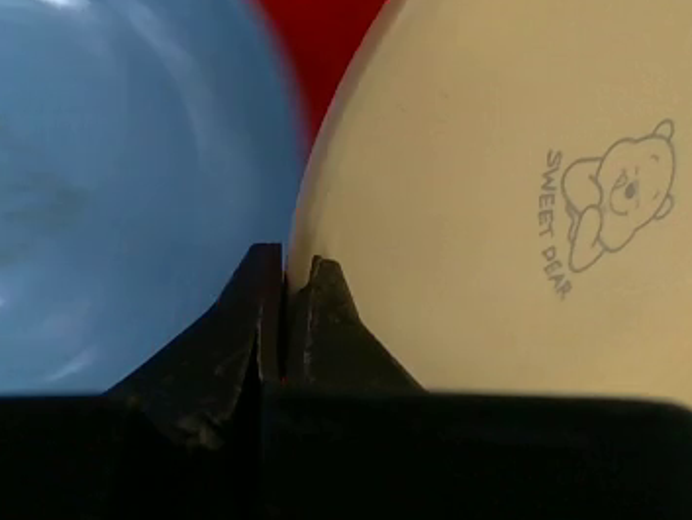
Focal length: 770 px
The spot at [487, 311] — depth? Report lengths in cm. -> Approximately 17.3 centimeters.
Could you estimate how much farther the spot at [142, 299] is from the camera than the spot at [73, 444]? Report lengths in cm. -> I'd say 23.7 centimeters.
How far away from the viewer does the spot at [432, 169] sit? Report lengths in cm. -> Estimated at 14.7 centimeters.
How far is the spot at [334, 218] from where the picture was taken? Report lengths in cm. -> It's roughly 13.5 centimeters from the lens.
Camera distance of the spot at [626, 250]? Report lengths in cm. -> 18.9 centimeters, roughly.
I'd like the distance from the camera to the spot at [432, 346]. Report lengths in cm. -> That's 16.8 centimeters.
